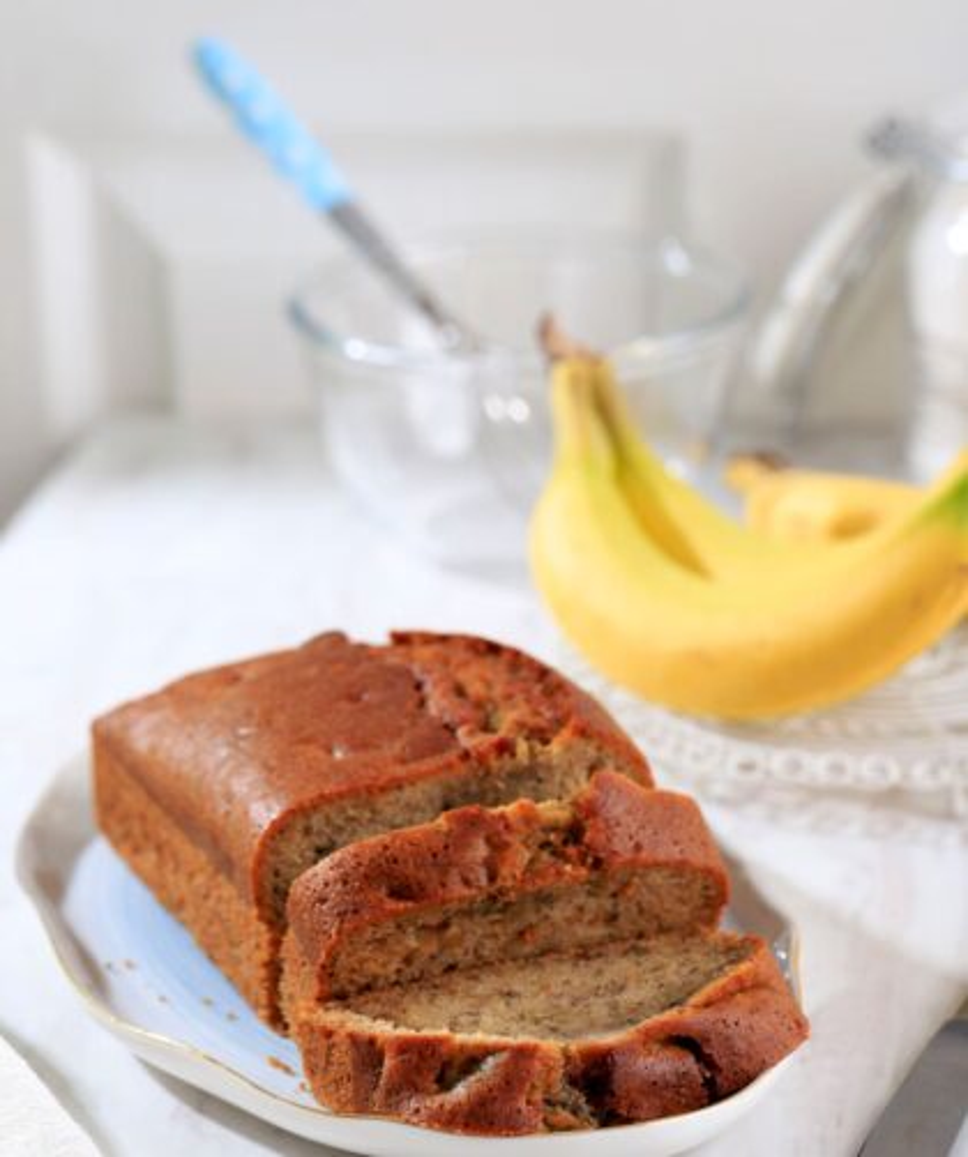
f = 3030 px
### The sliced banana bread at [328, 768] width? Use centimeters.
11.1 centimeters.

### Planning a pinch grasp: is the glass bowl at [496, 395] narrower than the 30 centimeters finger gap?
Yes.

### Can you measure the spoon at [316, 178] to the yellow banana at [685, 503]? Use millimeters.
231 millimeters.

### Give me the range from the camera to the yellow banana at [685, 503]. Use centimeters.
108.6 centimeters.

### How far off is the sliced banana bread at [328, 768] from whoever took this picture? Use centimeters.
88.5 centimeters.

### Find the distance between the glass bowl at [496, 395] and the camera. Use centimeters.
116.9 centimeters.

